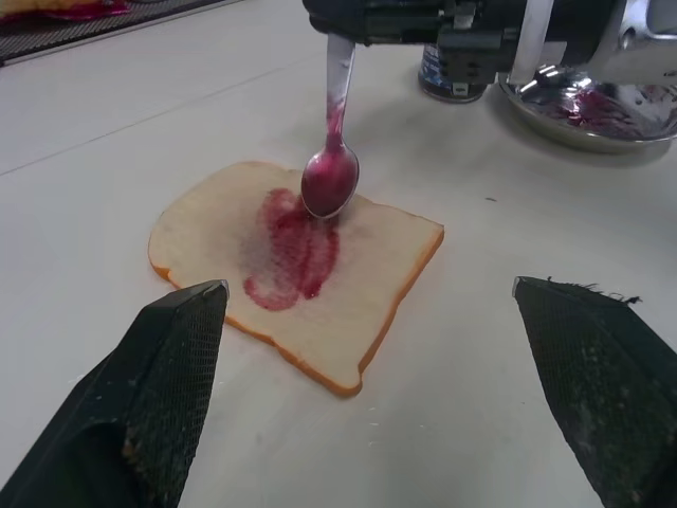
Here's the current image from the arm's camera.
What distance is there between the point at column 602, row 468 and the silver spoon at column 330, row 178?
about 16.2 cm
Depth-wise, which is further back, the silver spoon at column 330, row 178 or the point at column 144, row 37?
the point at column 144, row 37
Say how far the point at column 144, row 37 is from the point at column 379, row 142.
about 26.8 cm
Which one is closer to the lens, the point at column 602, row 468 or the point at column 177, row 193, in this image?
the point at column 602, row 468
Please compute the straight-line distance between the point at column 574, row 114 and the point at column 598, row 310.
about 31.1 cm
